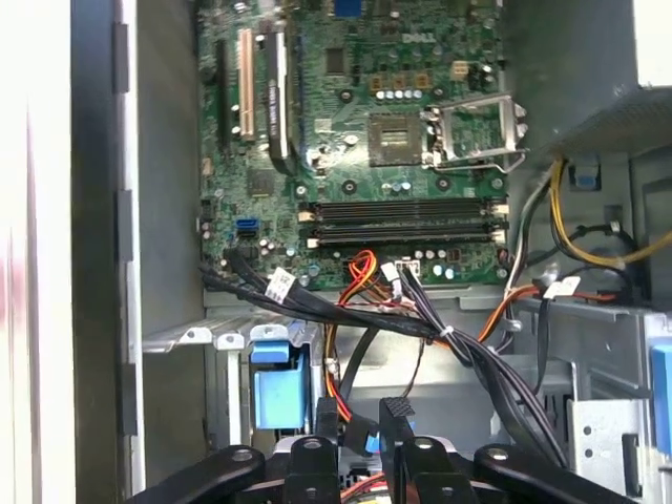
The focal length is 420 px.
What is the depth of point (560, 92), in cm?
26.1
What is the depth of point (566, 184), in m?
0.341
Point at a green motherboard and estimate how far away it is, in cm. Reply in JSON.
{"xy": [351, 139], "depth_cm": 33.5}
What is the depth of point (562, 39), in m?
0.256
